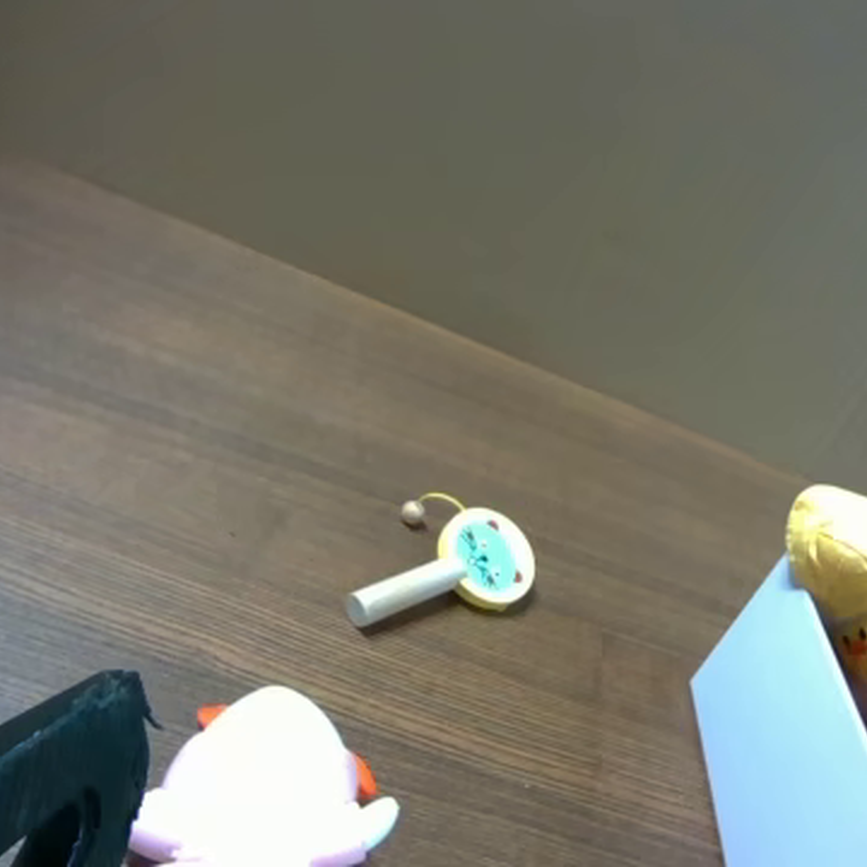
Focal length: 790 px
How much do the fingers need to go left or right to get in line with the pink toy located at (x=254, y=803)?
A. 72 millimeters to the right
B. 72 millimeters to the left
B
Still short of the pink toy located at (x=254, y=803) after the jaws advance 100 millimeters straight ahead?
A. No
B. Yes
A
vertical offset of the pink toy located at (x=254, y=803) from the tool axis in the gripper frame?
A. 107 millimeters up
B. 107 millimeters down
B
